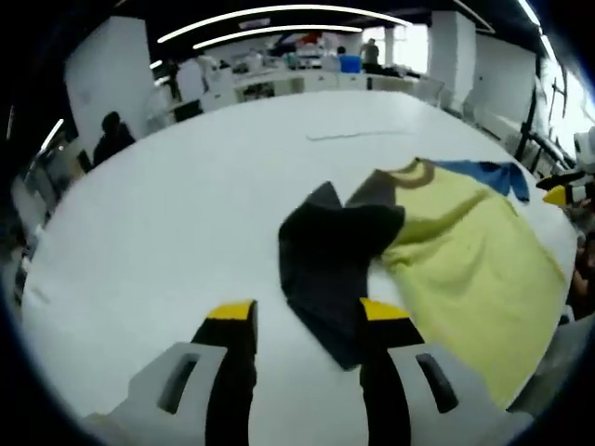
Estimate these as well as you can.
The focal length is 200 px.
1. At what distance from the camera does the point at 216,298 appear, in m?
Somewhere near 0.178 m.
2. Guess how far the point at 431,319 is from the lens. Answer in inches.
The camera is 5.5 in from the point at 431,319.
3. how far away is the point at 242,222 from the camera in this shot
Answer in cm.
It's 25.2 cm away.
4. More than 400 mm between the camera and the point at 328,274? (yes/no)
no
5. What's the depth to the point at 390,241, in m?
Around 0.177 m.
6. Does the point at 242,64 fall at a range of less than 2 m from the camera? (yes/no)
no
